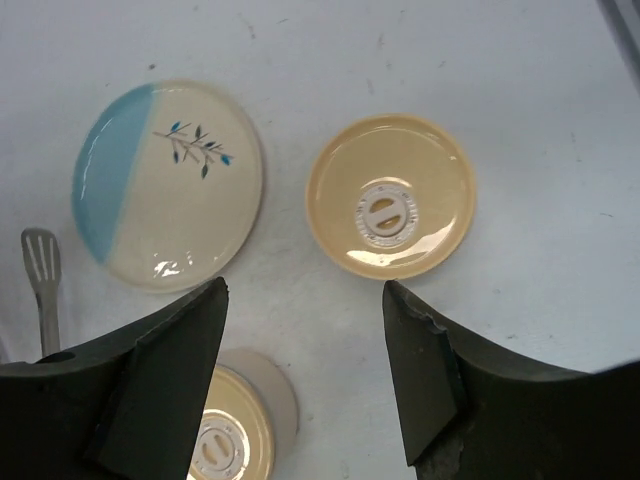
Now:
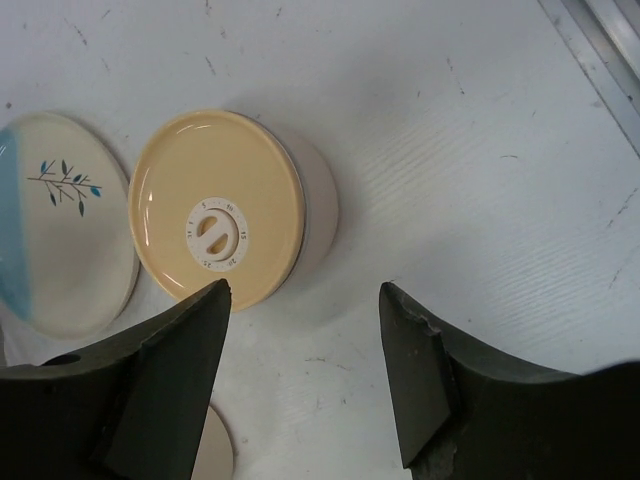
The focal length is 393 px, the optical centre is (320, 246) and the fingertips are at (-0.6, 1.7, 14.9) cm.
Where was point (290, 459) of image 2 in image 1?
[354, 441]
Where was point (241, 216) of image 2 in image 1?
[414, 204]
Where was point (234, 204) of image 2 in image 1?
[410, 194]
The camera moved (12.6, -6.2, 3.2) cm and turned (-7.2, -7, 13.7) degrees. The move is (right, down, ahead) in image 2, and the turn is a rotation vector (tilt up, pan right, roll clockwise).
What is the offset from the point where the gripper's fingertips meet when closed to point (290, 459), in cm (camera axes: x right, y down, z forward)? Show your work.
Match in image 1: (354, 441)
Lens distortion: small
Corrected for the turn = (354, 441) rotated by (7.2, 7, -13.7) degrees = (438, 368)
Shift in x = 438 - 290 = 148 px
Pixels from centre = 438 - 320 = 118 px
Depth = (focal length · move right - pixels from centre · move ahead) / shift = (393 · 12.6 - 118 · 3.2) / 148 = (4951.8 - 377.6) / 148 = 4574.2 / 148 = 30.9 cm
Right of the camera ≈ -2.4 cm
Down from the camera ≈ 17.0 cm
Offset = (right, down, depth) - fingertips = (-2.4, 17.0, 30.9) - (-0.6, 1.7, 14.9) = (-1.8, 15.3, 16.0) cm
Between the fingers? no
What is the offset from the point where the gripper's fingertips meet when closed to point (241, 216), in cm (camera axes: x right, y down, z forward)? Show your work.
Match in image 1: (414, 204)
Lens distortion: small
Corrected for the turn = (414, 204) rotated by (7.2, 7, -13.7) degrees = (450, 122)
Shift in x = 450 - 241 = 209 px
Pixels from centre = 450 - 320 = 130 px
Depth = (focal length · move right - pixels from centre · move ahead) / shift = (393 · 12.6 - 130 · 3.2) / 209 = (4951.8 - 416) / 209 = 4535.8 / 209 = 21.7 cm
Right of the camera = (x - centre x) · depth / focal length = (241 - 320) · 21.7 / 393 = -4.4 cm
Down from the camera = (y - centre y) · depth / focal length = (216 - 246) · 21.7 / 393 = -1.7 cm
Offset = (right, down, depth) - fingertips = (-4.4, -1.7, 21.7) - (-0.6, 1.7, 14.9) = (-3.8, -3.4, 6.8) cm
Between the fingers? no
